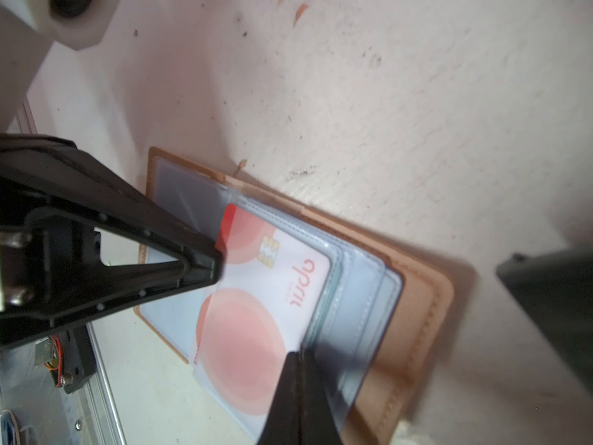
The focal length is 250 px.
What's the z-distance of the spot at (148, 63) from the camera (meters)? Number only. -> 0.156
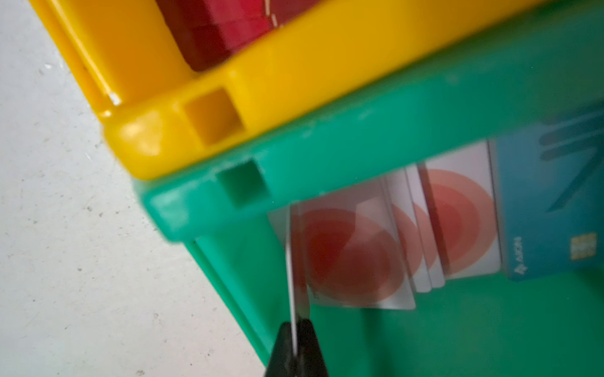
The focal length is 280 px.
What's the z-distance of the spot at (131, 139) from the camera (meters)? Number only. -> 0.040
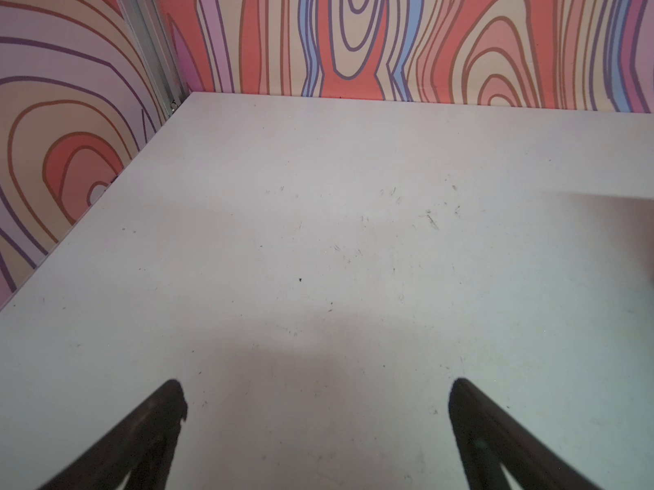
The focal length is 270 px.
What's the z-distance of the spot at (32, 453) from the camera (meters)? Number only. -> 0.137
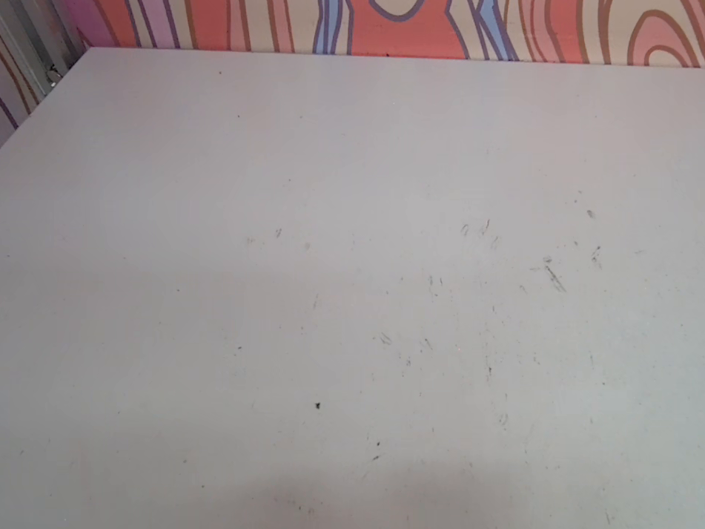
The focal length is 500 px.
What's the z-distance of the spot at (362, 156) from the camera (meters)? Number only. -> 0.305
